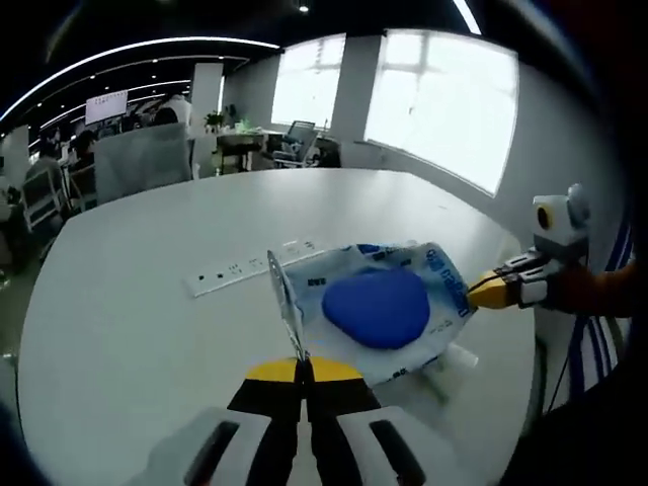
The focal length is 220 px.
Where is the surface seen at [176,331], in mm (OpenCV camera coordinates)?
(-199, 108, 254)

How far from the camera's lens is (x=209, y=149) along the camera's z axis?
2.456m

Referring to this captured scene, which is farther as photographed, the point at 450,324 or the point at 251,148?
the point at 251,148

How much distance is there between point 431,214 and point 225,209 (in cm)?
72.8

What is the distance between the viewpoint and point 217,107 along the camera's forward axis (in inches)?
148.94

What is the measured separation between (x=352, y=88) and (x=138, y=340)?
3268 mm

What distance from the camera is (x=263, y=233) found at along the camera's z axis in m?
0.475

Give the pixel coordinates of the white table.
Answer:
[122, 334]

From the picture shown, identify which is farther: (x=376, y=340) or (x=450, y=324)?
(x=450, y=324)

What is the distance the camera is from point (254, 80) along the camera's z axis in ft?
12.423

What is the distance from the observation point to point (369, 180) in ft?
3.000

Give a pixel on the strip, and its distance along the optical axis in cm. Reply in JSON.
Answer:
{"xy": [248, 269], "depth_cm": 37.7}

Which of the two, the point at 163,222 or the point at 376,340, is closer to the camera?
the point at 376,340

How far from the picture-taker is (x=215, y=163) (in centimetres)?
266.9

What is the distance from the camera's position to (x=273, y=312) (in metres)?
0.311

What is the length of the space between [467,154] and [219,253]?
2.287m

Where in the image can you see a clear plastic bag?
(405, 304)

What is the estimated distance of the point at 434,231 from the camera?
24.07 inches

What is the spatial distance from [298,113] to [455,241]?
3.689 meters

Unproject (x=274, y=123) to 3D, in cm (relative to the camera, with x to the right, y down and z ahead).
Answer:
(-79.9, -274.7, 375.8)
